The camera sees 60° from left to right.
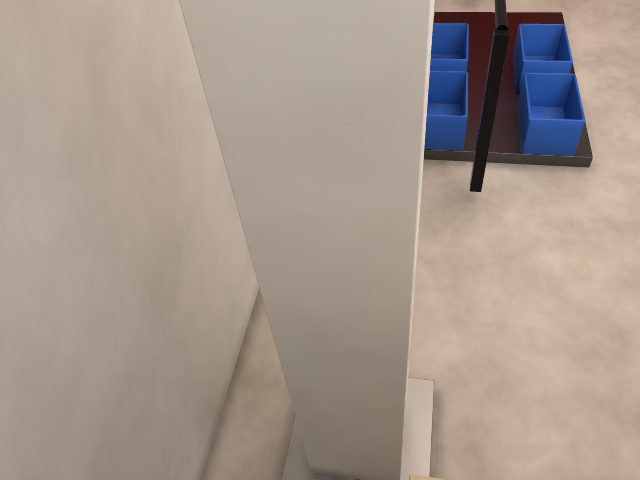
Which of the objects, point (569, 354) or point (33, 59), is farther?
point (569, 354)

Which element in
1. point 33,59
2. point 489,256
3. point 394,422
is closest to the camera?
point 33,59

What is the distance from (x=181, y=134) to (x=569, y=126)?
142.1 centimetres

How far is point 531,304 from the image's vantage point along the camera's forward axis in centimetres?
170.7

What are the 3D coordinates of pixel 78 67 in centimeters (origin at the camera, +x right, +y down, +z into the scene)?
(-35.7, -25.5, 82.2)

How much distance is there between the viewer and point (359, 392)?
3.297 feet

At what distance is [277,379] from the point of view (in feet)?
5.292

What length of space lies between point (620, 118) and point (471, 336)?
124.6cm

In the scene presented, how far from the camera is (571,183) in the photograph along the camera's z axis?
80.06 inches

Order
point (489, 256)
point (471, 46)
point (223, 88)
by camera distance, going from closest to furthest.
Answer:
point (223, 88) < point (489, 256) < point (471, 46)

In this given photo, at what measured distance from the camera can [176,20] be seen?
1117 millimetres

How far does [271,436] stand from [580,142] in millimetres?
1553

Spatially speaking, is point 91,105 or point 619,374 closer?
point 91,105

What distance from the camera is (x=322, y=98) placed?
21.33 inches

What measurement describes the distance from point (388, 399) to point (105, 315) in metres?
0.517

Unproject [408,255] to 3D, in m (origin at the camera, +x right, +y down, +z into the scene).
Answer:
(0.111, 0.019, 0.695)

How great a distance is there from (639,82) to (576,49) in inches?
13.65

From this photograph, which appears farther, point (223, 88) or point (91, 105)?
point (91, 105)

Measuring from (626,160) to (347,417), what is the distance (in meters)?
1.614

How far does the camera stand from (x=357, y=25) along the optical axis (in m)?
0.479

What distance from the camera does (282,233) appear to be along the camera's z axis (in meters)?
0.707

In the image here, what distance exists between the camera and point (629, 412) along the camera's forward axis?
1462mm

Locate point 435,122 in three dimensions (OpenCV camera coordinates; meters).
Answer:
(0.425, -0.433, 2.048)
